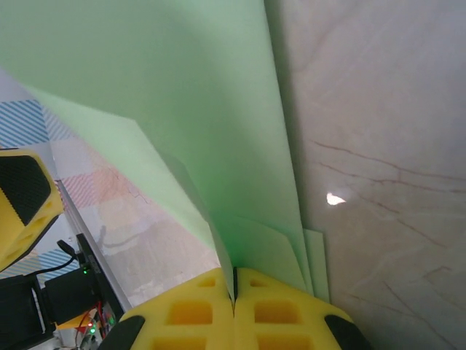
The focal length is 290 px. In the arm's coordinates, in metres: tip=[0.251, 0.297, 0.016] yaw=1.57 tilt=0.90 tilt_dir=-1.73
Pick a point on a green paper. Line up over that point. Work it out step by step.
Green paper: pixel (314, 238)
Going straight down, the gripper lands at: (249, 275)
Gap right in the picture ≈ 0.025 m
Gap up in the picture ≈ 0.027 m
Picture right, in the arm's axes = (cos(yaw), sin(yaw)) = (cos(1.57), sin(1.57)) = (0.001, 1.000)
Picture up, in the arm's axes = (-sin(yaw), cos(yaw)) = (-1.000, 0.001)
Move = gap right · picture right + gap up · picture up = 0.025 · (0.001, 1.000) + 0.027 · (-1.000, 0.001) = (-0.027, 0.025) m
Target = tip + move = (0.251, 0.297) + (-0.027, 0.025) = (0.224, 0.322) m
Length of the move = √((-0.027)² + 0.025²) = 0.037 m
Lined up before the move (within 0.02 m)? 0.037 ≥ 0.02, so no
